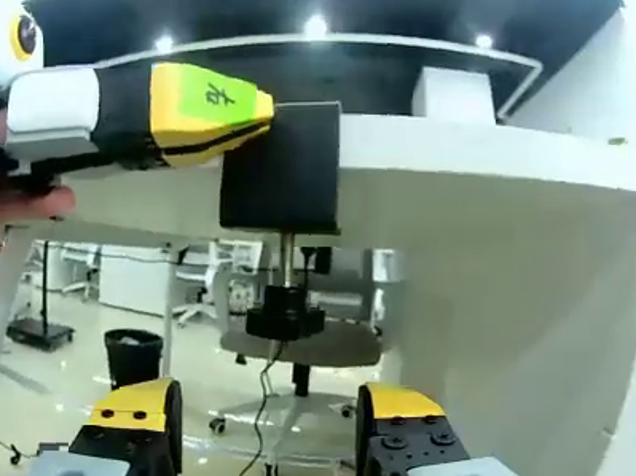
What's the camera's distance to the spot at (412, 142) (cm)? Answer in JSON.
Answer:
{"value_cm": 13.4}
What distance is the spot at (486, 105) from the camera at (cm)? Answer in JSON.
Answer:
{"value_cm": 291.9}
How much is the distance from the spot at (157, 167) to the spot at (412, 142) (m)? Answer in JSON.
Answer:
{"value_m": 0.112}
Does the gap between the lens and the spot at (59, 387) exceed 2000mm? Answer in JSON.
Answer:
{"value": false}
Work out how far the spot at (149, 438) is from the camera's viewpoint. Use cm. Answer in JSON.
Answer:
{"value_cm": 6.3}
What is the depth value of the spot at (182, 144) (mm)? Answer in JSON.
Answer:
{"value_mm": 112}
